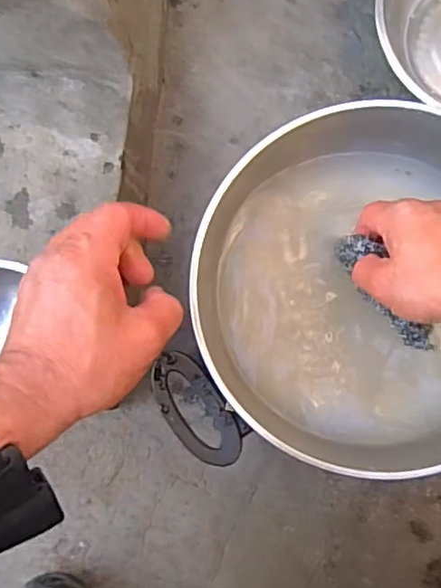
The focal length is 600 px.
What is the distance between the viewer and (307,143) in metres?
0.54

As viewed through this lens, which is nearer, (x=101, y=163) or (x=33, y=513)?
(x=33, y=513)

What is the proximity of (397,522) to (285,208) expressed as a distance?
0.35m

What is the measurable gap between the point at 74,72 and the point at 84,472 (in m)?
0.42

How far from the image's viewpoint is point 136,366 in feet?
1.16

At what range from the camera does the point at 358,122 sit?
538mm

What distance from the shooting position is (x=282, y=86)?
27.04 inches

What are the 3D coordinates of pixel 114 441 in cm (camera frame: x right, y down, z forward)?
(-11.5, 16.2, 66.9)

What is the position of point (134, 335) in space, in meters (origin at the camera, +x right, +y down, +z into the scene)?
(-0.049, 0.024, 0.352)

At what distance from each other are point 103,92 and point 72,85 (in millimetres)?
31

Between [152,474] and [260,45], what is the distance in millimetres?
503

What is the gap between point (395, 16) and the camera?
24.77 inches

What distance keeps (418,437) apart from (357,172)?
9.70 inches

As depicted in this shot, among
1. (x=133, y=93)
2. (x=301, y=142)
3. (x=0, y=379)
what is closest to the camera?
(x=0, y=379)

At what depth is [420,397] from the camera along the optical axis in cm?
52.7

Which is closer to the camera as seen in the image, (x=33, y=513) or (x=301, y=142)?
(x=33, y=513)

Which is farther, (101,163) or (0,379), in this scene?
(101,163)

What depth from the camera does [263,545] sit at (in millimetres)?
645

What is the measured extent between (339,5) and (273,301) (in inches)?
14.61

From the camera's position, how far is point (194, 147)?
2.288 ft

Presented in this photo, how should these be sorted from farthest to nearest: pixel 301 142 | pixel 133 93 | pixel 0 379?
1. pixel 133 93
2. pixel 301 142
3. pixel 0 379

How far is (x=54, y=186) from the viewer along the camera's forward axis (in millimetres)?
589

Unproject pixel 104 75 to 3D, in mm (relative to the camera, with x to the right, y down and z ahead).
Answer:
(-111, -213, 584)
